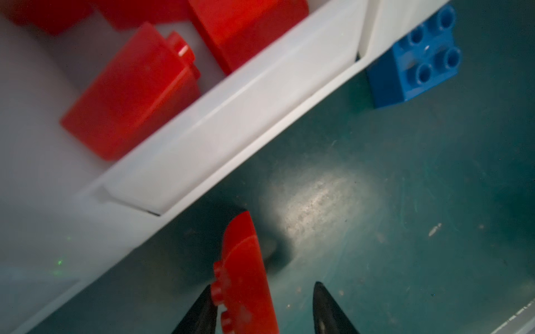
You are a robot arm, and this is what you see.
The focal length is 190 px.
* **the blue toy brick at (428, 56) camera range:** 89 mm
